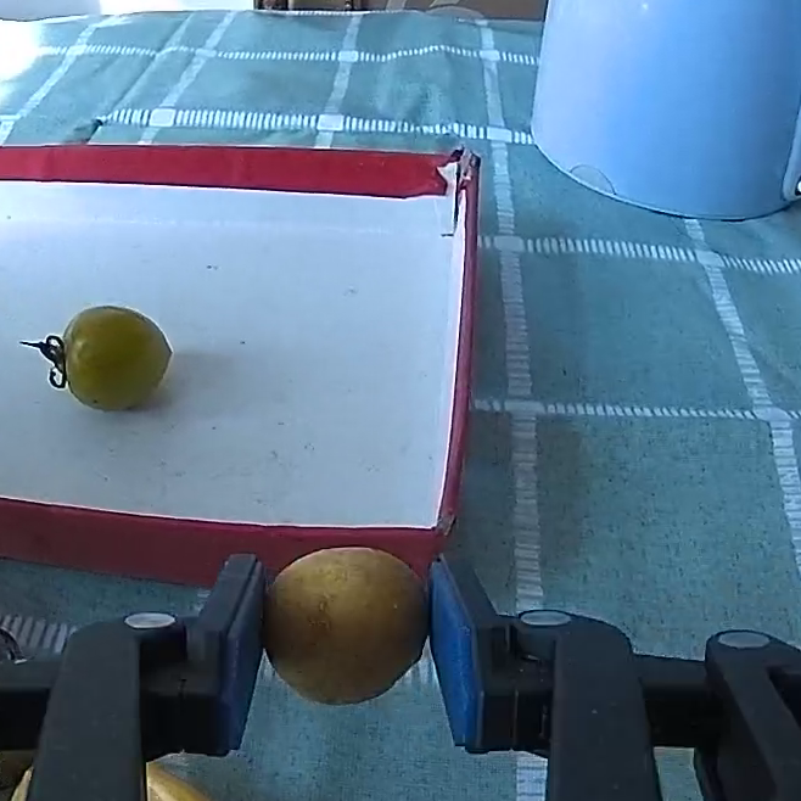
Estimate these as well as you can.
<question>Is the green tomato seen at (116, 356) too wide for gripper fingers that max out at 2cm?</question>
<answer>yes</answer>
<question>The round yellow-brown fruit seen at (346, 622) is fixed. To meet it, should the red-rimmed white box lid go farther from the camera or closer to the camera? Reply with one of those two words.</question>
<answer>closer</answer>
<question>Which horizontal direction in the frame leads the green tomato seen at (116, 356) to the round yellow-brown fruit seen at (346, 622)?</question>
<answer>right</answer>
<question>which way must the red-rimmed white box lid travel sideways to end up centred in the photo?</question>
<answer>right</answer>
